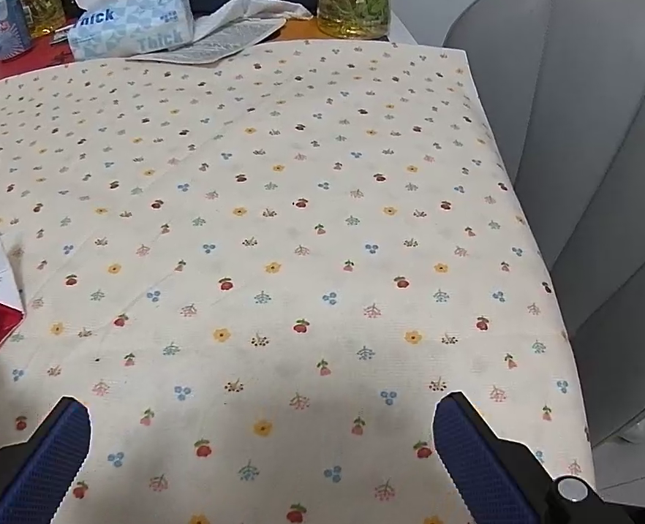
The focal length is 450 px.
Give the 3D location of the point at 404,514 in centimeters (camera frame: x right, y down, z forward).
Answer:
(3.4, 9.6, 15.1)

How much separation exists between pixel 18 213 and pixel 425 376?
276mm

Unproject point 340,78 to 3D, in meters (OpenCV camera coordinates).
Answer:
(0.020, -0.165, 0.382)

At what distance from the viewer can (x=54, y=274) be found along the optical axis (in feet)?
0.729

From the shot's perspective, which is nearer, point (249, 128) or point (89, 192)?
point (89, 192)

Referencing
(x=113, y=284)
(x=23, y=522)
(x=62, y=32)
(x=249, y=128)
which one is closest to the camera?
(x=23, y=522)

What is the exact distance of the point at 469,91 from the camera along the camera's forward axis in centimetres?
40.1

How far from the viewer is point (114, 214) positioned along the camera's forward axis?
0.837 ft

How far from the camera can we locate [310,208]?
0.264m

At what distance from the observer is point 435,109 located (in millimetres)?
355

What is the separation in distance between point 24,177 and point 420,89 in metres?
0.341

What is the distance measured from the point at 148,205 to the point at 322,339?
140mm

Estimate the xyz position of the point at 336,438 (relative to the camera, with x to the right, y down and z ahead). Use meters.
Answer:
(0.007, 0.071, 0.173)

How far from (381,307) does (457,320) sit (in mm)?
39

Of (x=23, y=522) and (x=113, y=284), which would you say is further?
(x=113, y=284)

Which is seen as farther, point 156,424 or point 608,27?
point 608,27

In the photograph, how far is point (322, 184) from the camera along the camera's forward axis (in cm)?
28.0

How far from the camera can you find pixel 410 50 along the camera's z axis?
0.426 meters

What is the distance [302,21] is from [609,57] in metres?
0.381

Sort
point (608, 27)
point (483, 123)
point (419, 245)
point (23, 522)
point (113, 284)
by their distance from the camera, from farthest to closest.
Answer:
point (608, 27) → point (483, 123) → point (419, 245) → point (113, 284) → point (23, 522)

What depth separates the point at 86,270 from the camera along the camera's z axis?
0.743ft

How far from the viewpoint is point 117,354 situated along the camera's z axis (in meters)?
0.193

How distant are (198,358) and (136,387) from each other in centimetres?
3.2
